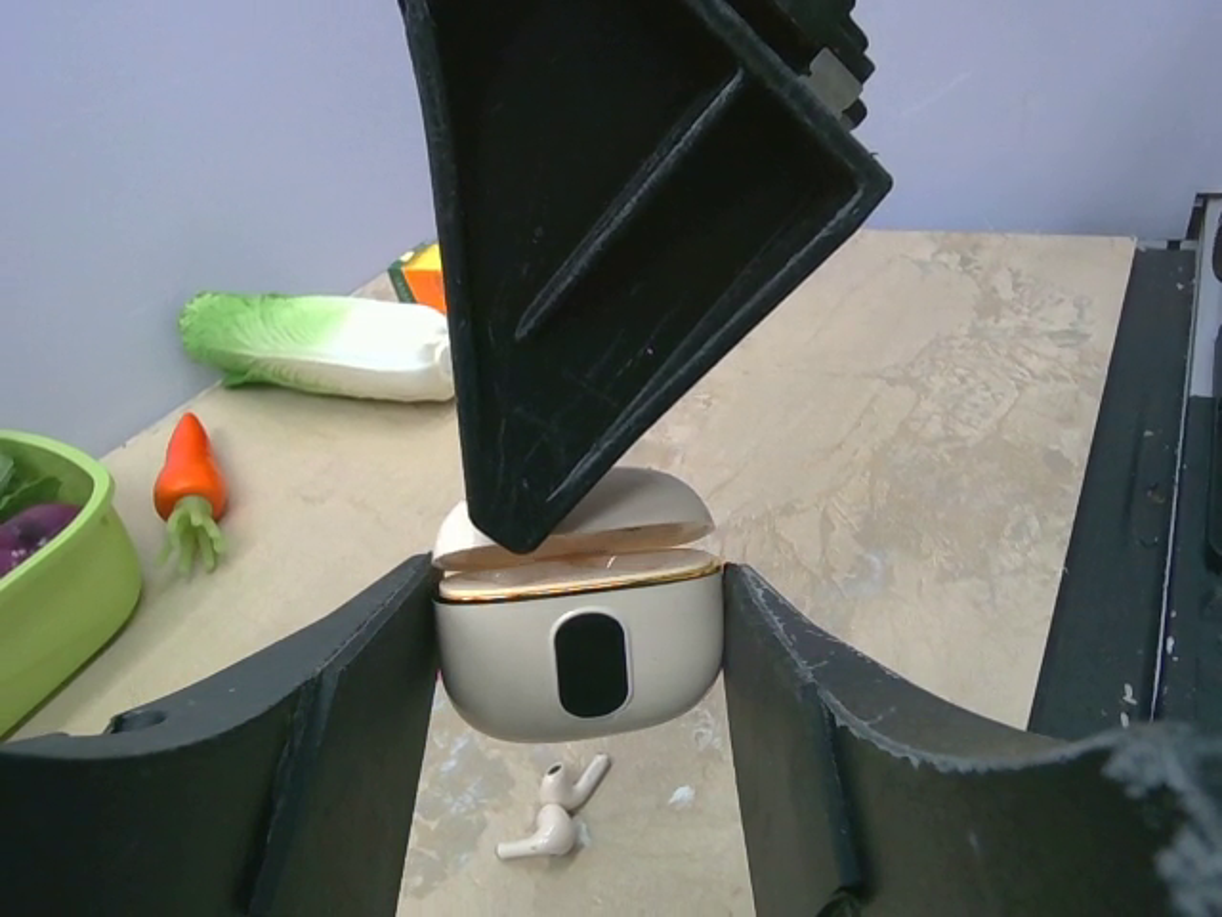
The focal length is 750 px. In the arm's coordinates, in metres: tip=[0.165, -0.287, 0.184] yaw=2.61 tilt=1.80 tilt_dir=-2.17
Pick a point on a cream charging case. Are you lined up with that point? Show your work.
Cream charging case: at (583, 639)
Going straight down, the gripper lands at: (582, 587)
Gap right in the picture ≈ 0.002 m
Gap up in the picture ≈ -0.020 m
Picture right, in the arm's axes = (cos(yaw), sin(yaw)) = (cos(2.61), sin(2.61)) = (-0.862, 0.507)
Picture up, in the arm's axes = (-sin(yaw), cos(yaw)) = (-0.507, -0.862)
Move = gap right · picture right + gap up · picture up = 0.002 · (-0.862, 0.507) + (-0.020) · (-0.507, -0.862) = (0.008, 0.018) m
Target = tip + move = (0.165, -0.287) + (0.008, 0.018) = (0.173, -0.269) m
Distance to move = √(0.008² + 0.018²) = 0.01970 m
Lined up (within 0.02 m)? 0.01970 < 0.02, so yes
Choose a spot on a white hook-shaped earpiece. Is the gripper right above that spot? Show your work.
White hook-shaped earpiece: at (554, 839)
Going straight down, the gripper lands at: (582, 587)
Gap right in the picture ≈ -0.056 m
Gap up in the picture ≈ 0.039 m, after correcting for the viewing angle (in raw pixels, the point is below the landing spot)
Picture right, in the arm's axes = (cos(yaw), sin(yaw)) = (cos(2.61), sin(2.61)) = (-0.862, 0.507)
Picture up, in the arm's axes = (-sin(yaw), cos(yaw)) = (-0.507, -0.862)
Move = gap right · picture right + gap up · picture up = -0.056 · (-0.862, 0.507) + 0.039 · (-0.507, -0.862) = (0.028, -0.062) m
Target = tip + move = (0.165, -0.287) + (0.028, -0.062) = (0.193, -0.349) m
Distance to move = √(0.028² + (-0.062)²) = 0.068 m
Lined up (within 0.02 m)? 0.068 ≥ 0.02, so no
